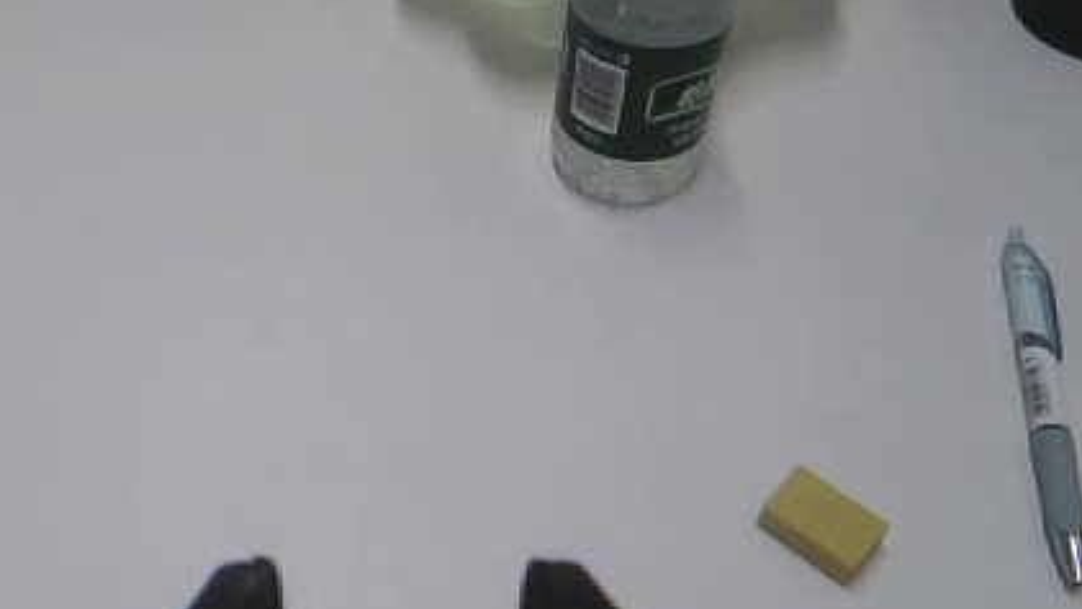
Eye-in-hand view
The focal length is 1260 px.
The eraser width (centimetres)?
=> 2.2 cm.
